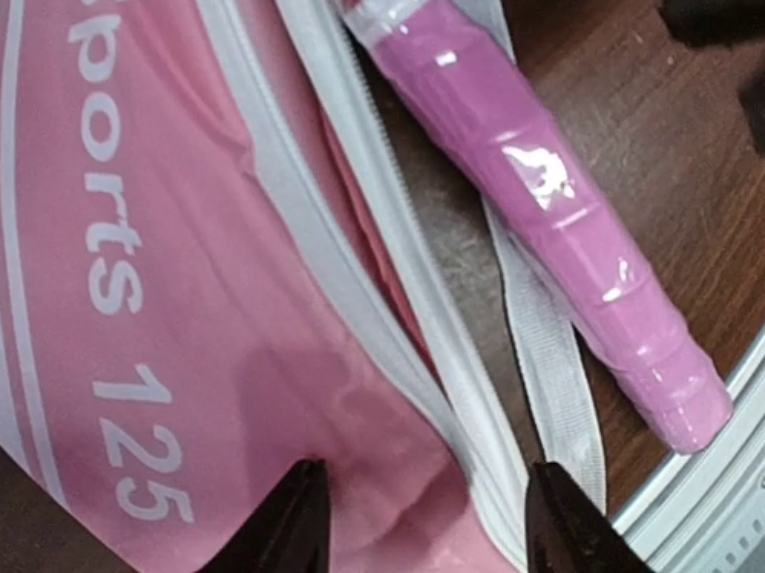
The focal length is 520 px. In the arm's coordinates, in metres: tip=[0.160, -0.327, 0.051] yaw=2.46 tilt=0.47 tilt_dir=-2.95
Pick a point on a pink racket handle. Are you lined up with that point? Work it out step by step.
Pink racket handle: at (451, 74)
Spot straight below the gripper: (392, 429)
Gap right in the image ≈ 0.009 m
Gap up in the image ≈ 0.082 m
Image right, in the arm's axes = (cos(yaw), sin(yaw)) = (cos(2.46), sin(2.46)) = (-0.777, 0.630)
Image up, in the arm's axes = (-sin(yaw), cos(yaw)) = (-0.630, -0.777)
Move = gap right × image right + gap up × image up = 0.009 × (-0.777, 0.630) + 0.082 × (-0.630, -0.777) = (-0.059, -0.058) m
Target = tip + move = (0.160, -0.327) + (-0.059, -0.058) = (0.101, -0.385) m
Distance to move = √((-0.059)² + (-0.058)²) = 0.083 m
Lined up (within 0.02 m)? 0.083 ≥ 0.02, so no
